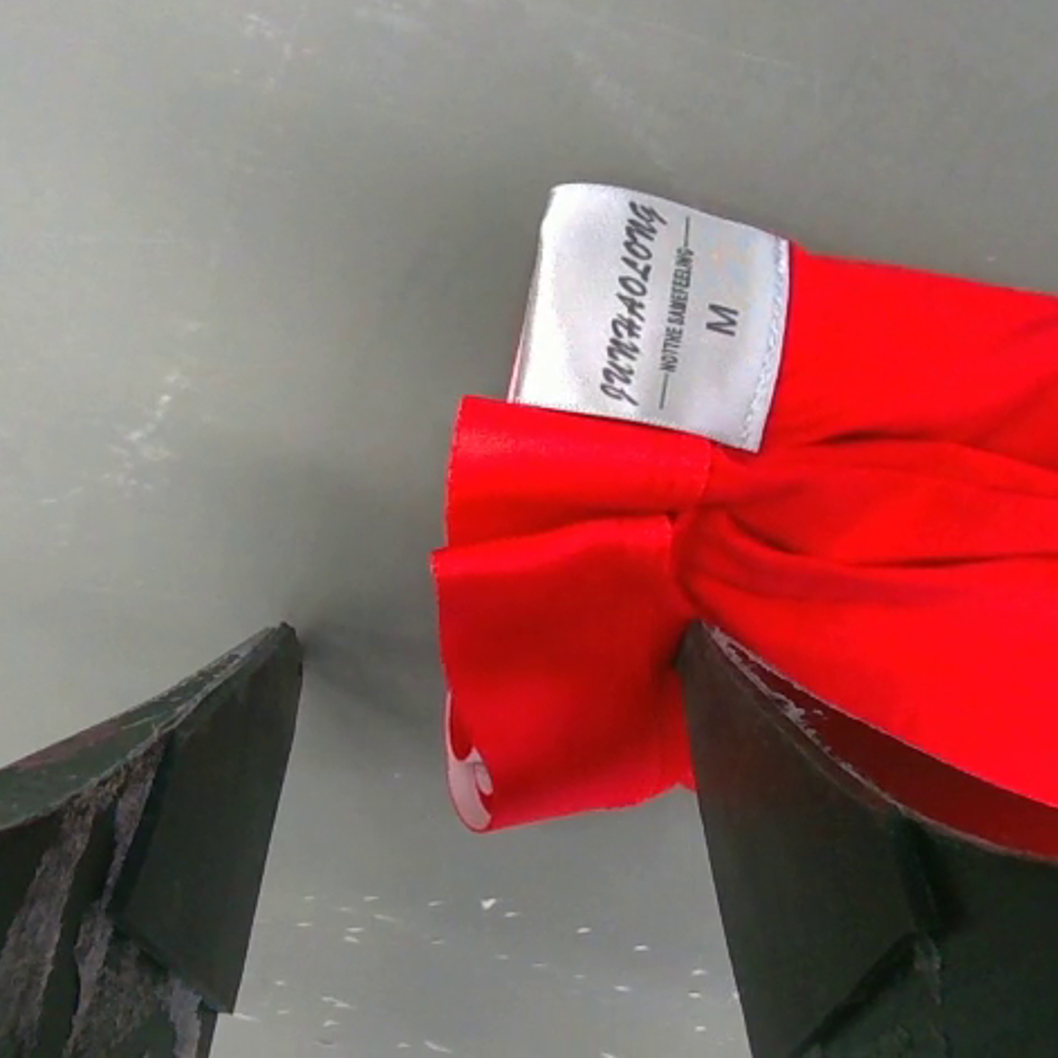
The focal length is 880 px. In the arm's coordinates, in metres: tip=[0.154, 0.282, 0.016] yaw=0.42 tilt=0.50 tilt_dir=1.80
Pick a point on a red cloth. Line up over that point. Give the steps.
Red cloth: pixel (971, 536)
Going straight down, the gripper lands at: (489, 646)
Error right in the picture ≈ 0.073 m
Error up in the picture ≈ 0.024 m
Picture right, in the arm's axes = (cos(yaw), sin(yaw)) = (cos(0.42), sin(0.42)) = (0.913, 0.408)
Picture up, in the arm's axes = (-sin(yaw), cos(yaw)) = (-0.408, 0.913)
Move = error right · picture right + error up · picture up = 0.073 · (0.913, 0.408) + 0.024 · (-0.408, 0.913) = (0.057, 0.052) m
Target = tip + move = (0.154, 0.282) + (0.057, 0.052) = (0.211, 0.334) m
Length of the move = √(0.057² + 0.052²) = 0.077 m
Already lined up (within 0.02 m)? 0.077 ≥ 0.02, so no
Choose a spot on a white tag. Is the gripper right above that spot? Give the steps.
White tag: pixel (653, 328)
Going straight down, the gripper lands at: (489, 646)
Error right in the picture ≈ 0.022 m
Error up in the picture ≈ 0.055 m
Picture right, in the arm's axes = (cos(yaw), sin(yaw)) = (cos(0.42), sin(0.42)) = (0.913, 0.408)
Picture up, in the arm's axes = (-sin(yaw), cos(yaw)) = (-0.408, 0.913)
Move = error right · picture right + error up · picture up = 0.022 · (0.913, 0.408) + 0.055 · (-0.408, 0.913) = (-0.002, 0.059) m
Target = tip + move = (0.154, 0.282) + (-0.002, 0.059) = (0.152, 0.341) m
Length of the move = √((-0.002)² + 0.059²) = 0.059 m
Lined up (within 0.02 m)? 0.059 ≥ 0.02, so no
